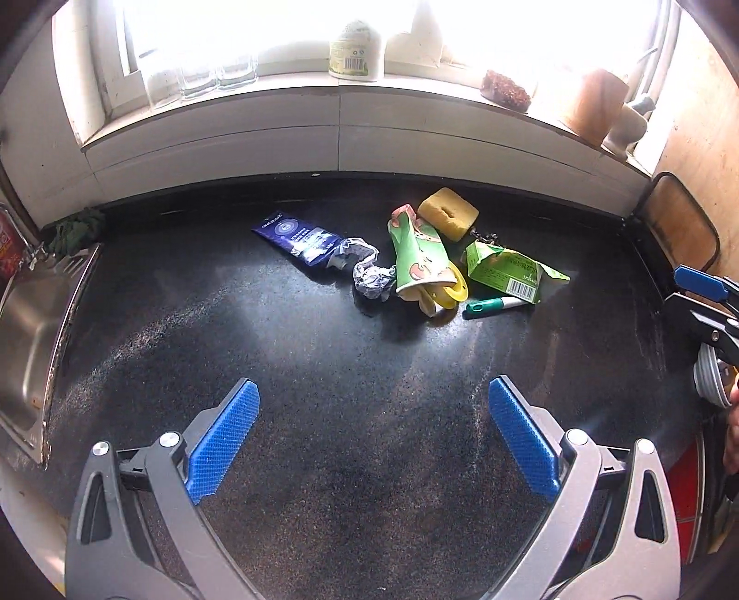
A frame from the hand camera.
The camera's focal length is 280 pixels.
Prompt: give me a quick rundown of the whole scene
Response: A dark speckled worktop under a bright window, with a small pile of mixed items near the back wall, including crumpled wrappers, a sponge and a marker. A metal sink is on the left and gripper jaws with blue pads reach in from the bottom. More containers and glasses stand on the windowsill.

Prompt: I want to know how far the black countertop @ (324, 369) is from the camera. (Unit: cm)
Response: 26.9 centimetres

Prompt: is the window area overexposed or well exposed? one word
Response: Overexposed

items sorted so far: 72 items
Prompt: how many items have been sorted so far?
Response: 72 items

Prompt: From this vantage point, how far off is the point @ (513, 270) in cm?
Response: 31.7 centimetres

